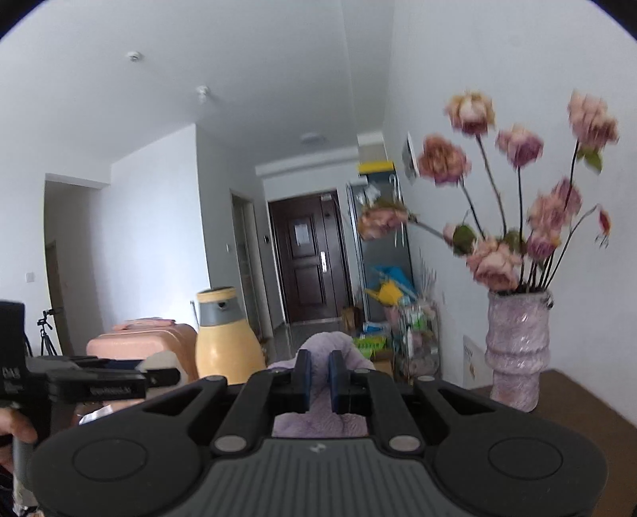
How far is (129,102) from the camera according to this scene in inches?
73.11

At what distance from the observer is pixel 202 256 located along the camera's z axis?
2780 mm

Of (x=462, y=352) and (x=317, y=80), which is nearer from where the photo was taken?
(x=462, y=352)

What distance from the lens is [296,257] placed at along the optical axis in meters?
4.93

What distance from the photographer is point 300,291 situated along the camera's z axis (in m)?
4.97

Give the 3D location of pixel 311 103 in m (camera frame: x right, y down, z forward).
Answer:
(-0.087, -1.906, 2.707)

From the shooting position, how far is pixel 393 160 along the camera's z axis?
9.612ft

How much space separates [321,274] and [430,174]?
4526 millimetres

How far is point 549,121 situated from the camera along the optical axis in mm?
437

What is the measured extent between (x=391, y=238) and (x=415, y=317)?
1.27 m

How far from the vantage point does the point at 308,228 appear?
15.946ft

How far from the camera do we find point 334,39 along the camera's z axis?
5.359ft

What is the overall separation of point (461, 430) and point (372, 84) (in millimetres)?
2924

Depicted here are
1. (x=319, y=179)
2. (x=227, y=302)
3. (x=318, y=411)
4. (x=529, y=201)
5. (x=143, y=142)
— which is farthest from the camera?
(x=319, y=179)

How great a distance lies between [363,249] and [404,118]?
4.809 ft

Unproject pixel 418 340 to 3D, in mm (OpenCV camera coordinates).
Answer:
(712, 399, 2034)

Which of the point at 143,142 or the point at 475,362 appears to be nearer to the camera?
the point at 475,362

